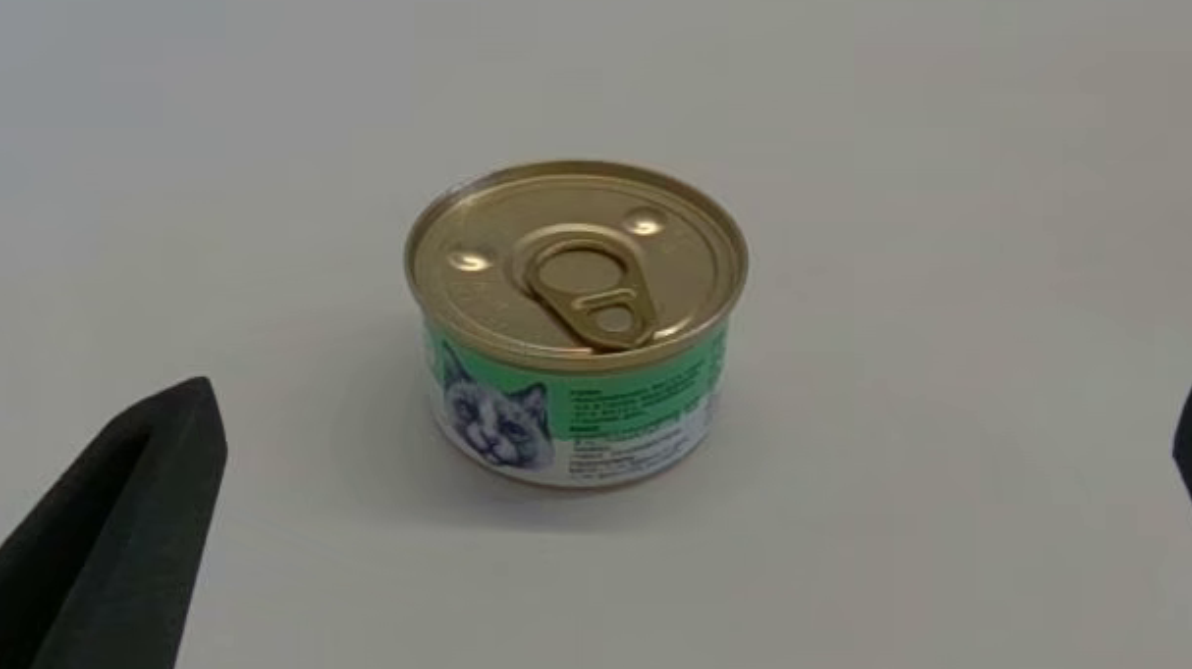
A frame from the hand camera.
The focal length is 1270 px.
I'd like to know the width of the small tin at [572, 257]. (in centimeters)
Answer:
~5.4 centimeters
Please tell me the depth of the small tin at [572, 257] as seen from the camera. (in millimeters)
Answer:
~246 millimeters
